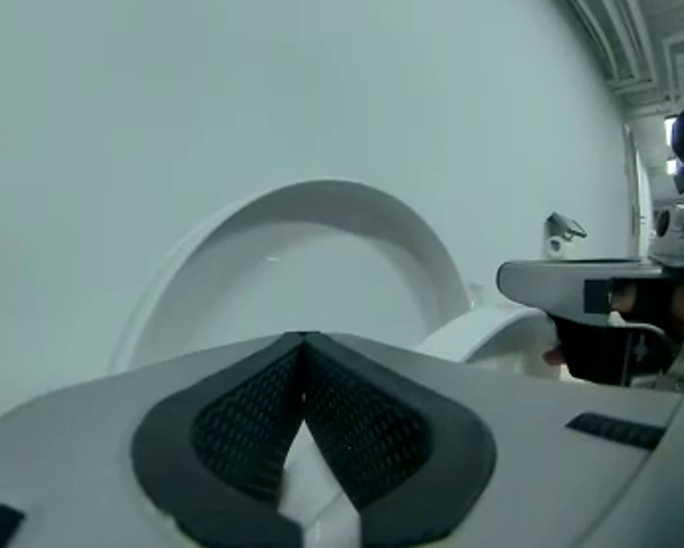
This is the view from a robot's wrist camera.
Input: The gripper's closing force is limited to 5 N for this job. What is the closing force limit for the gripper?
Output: 5 N
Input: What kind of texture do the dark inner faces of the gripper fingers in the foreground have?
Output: They have a textured surface with a regular pattern of small marks.
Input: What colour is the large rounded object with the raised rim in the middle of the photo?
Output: It is white.
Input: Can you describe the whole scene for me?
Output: A gripper fills the foreground, facing a large rounded object that has a raised rim. Another handheld device is at the right with a hand near it, and a plain wall runs into the background with pipes overhead.
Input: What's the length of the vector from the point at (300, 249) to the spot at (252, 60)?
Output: About 345mm apart.
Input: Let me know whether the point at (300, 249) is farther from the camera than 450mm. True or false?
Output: False.
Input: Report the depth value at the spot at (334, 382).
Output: Somewhere near 98mm.
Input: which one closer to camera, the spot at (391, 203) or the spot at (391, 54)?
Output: The spot at (391, 203) is nearer the lens.
